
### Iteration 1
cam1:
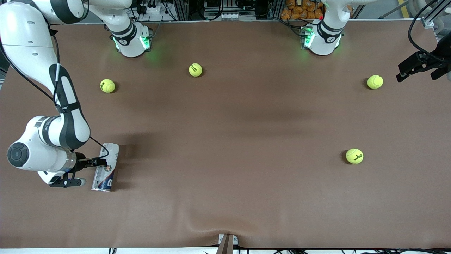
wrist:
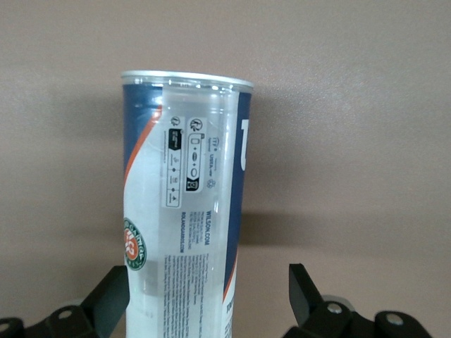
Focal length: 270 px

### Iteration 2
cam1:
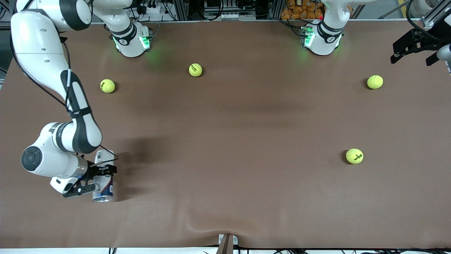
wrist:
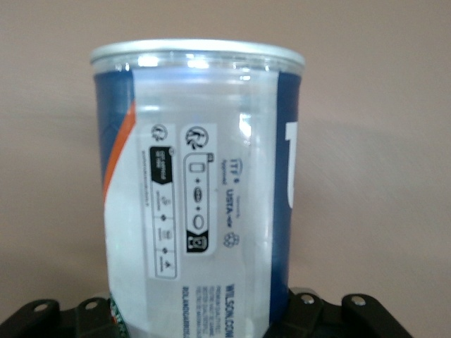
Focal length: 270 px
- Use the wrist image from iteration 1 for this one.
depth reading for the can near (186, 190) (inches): 5
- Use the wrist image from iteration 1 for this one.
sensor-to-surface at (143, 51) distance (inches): 8
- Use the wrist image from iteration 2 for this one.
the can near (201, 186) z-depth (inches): 3
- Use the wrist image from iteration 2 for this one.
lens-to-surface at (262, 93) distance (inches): 3
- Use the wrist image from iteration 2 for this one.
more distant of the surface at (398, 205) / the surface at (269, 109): surface at (398, 205)
